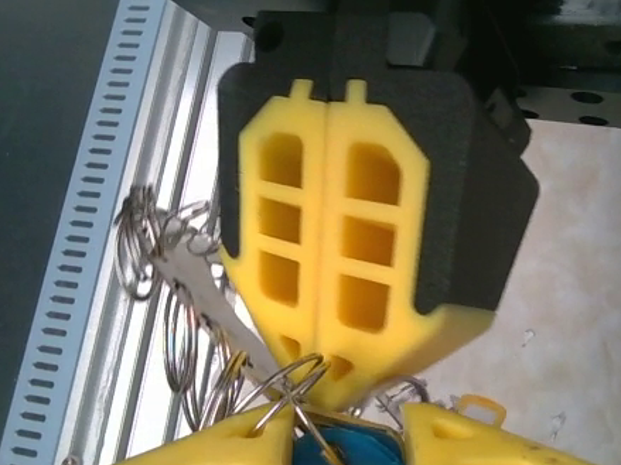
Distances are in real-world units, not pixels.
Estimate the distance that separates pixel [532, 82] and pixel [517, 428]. ~263 mm.
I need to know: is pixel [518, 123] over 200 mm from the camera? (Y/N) N.
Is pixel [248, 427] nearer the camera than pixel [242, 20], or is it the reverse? Pixel [248, 427].
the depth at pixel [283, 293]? ~114 mm.
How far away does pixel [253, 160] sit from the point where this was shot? ~107 mm.
